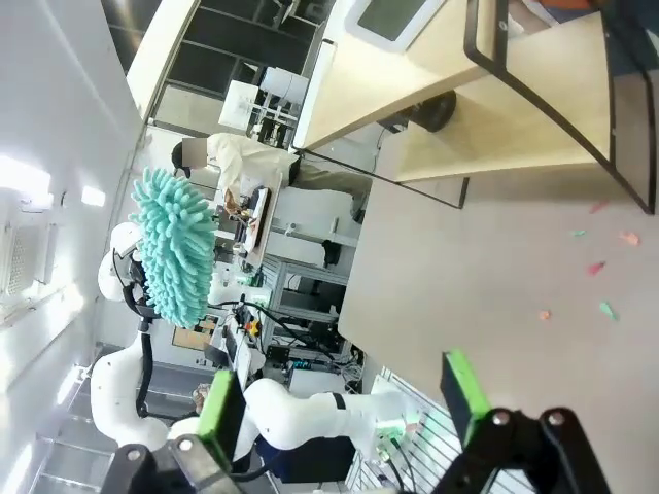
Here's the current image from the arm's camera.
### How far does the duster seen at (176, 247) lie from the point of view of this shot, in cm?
38.1 centimetres

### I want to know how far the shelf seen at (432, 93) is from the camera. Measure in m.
0.278 metres

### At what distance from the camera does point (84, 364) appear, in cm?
428.2 centimetres

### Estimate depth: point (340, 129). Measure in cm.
43.1 centimetres

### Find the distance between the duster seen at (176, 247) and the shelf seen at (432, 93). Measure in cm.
30.1 centimetres

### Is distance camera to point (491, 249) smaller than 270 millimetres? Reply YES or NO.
NO

